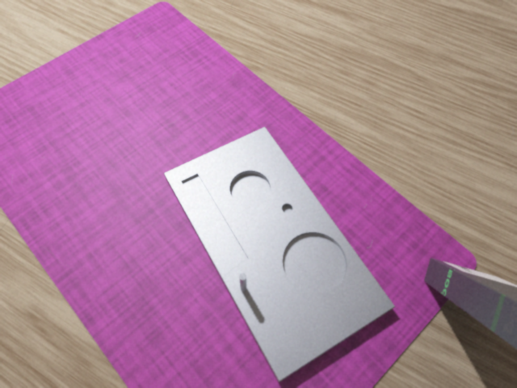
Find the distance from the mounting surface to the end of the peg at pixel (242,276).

3 centimetres

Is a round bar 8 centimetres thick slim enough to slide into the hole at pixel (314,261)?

nope

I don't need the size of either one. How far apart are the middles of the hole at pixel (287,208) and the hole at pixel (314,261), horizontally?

4 centimetres

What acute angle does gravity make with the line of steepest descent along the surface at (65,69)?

90°

